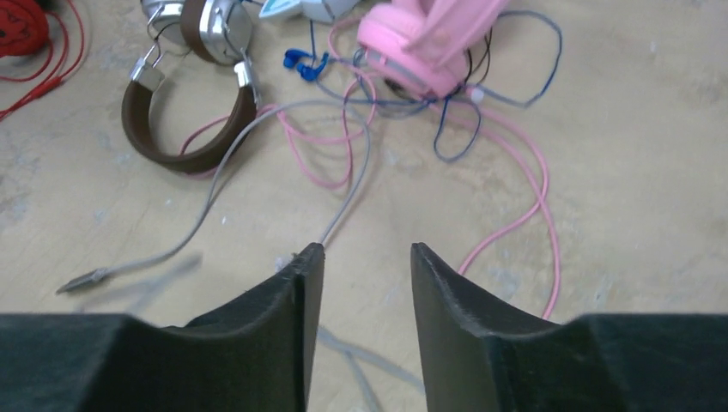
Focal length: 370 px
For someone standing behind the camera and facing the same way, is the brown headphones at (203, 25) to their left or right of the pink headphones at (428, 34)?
left

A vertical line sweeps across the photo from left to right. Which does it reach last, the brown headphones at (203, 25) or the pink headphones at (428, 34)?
the pink headphones

